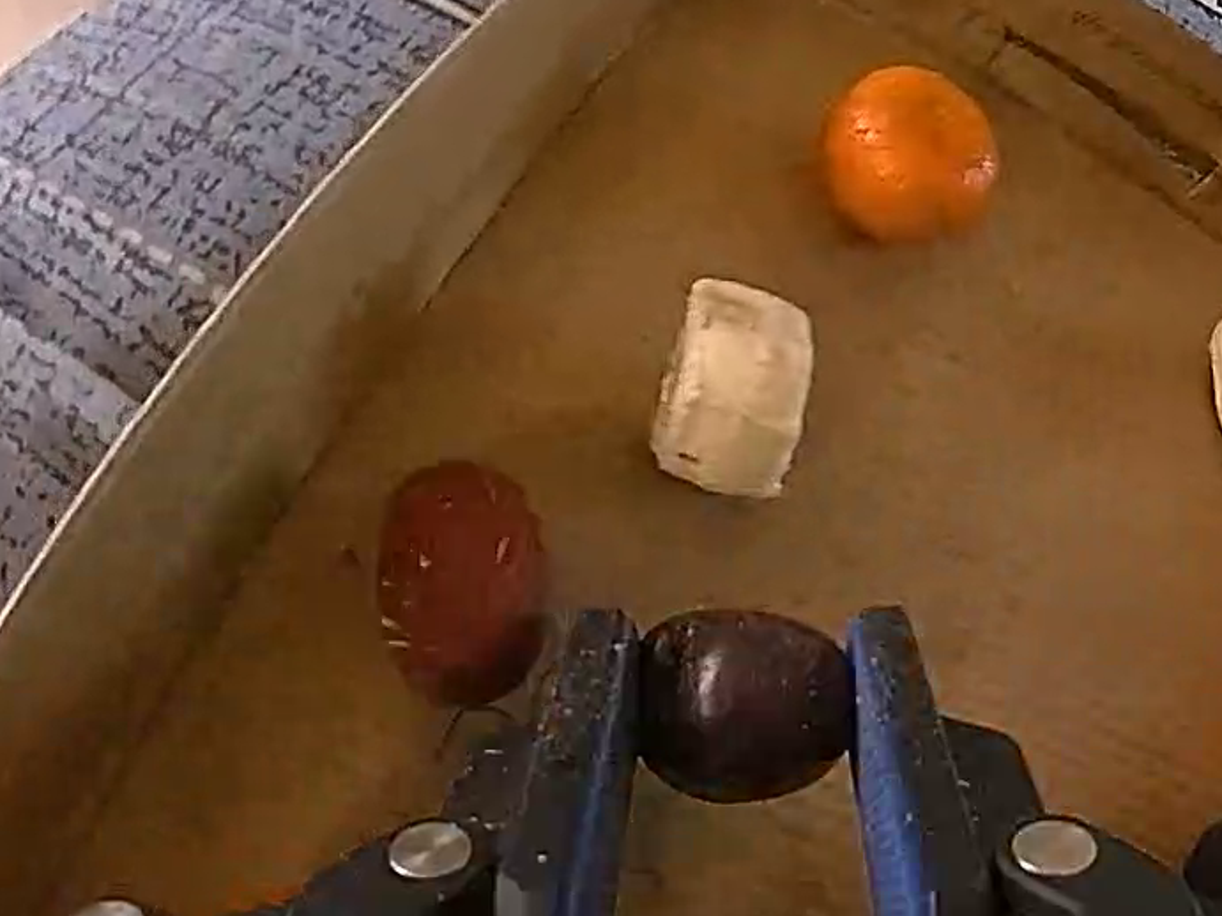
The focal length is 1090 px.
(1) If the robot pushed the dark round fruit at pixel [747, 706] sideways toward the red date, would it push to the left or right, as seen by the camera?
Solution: left
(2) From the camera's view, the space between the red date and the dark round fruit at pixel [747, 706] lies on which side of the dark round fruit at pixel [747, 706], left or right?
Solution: left
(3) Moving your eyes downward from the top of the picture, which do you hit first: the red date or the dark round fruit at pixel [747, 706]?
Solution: the red date
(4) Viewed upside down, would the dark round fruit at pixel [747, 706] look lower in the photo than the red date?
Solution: no
